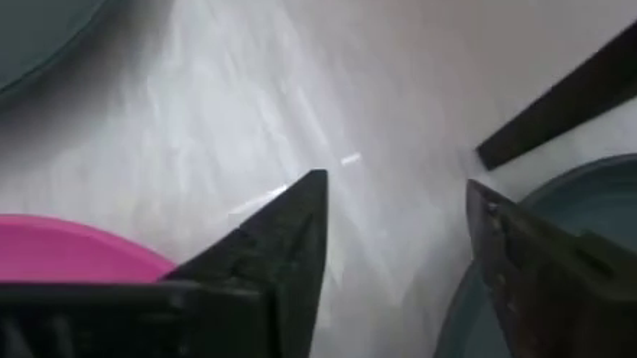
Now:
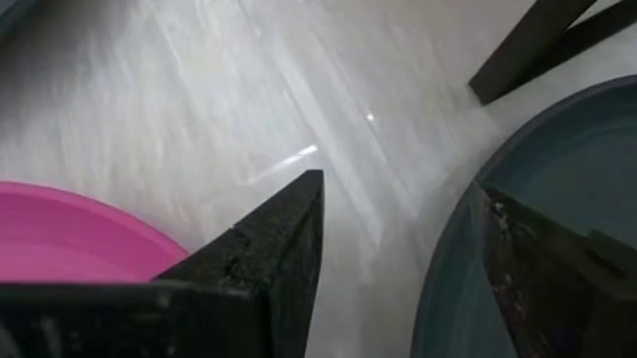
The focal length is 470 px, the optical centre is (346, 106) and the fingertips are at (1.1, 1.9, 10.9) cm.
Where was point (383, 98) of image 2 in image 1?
[394, 157]
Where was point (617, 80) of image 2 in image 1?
[610, 157]
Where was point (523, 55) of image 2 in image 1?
[532, 130]
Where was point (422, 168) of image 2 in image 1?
[430, 225]
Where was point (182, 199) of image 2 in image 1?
[200, 237]
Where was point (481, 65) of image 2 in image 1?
[492, 134]
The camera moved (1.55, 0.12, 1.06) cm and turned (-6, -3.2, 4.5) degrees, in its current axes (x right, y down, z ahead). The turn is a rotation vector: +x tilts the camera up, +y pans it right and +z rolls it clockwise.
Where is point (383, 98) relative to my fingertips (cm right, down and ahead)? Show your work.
Match in image 1: (394, 157)
Lens distortion: small
Corrected for the turn = (394, 157) rotated by (6, 3.2, -4.5) degrees = (422, 103)
Disparity in x = 422 - 383 = 39 px
Pixels from centre = 422 - 346 = 76 px
Depth = (focal length * move right - pixels from centre * move ahead) / disparity = (470 * 1.55 - 76 * 1.06) / 39 = (728.5 - 80.56) / 39 = 647.94 / 39 = 16.6 cm
Right of the camera = (x - centre x) * depth / focal length = (383 - 346) * 16.6 / 470 = 1.3 cm
Down from the camera = (y - centre y) * depth / focal length = (98 - 106) * 16.6 / 470 = -0.3 cm
From the fingertips = (right, down, depth) - fingertips = (1.3, -0.3, 16.6) - (1.1, 1.9, 10.9) = (0.2, -2.2, 5.7) cm
Would closing now pinch that exact spot? no
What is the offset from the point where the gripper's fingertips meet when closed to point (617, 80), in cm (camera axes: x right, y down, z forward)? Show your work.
Match in image 1: (610, 157)
Lens distortion: small
Corrected for the turn = (610, 157) rotated by (6, 3.2, -4.5) degrees = (646, 86)
Disparity in x = 646 - 617 = 29 px
Pixels from centre = 646 - 346 = 300 px
Depth = (focal length * move right - pixels from centre * move ahead) / disparity = (470 * 1.55 - 300 * 1.06) / 29 = (728.5 - 318) / 29 = 410.5 / 29 = 14.2 cm
Right of the camera = (x - centre x) * depth / focal length = (617 - 346) * 14.2 / 470 = 8.2 cm
Down from the camera = (y - centre y) * depth / focal length = (80 - 106) * 14.2 / 470 = -0.8 cm
From the fingertips = (right, down, depth) - fingertips = (8.2, -0.8, 14.2) - (1.1, 1.9, 10.9) = (7.1, -2.7, 3.3) cm
Would closing now pinch that exact spot? no
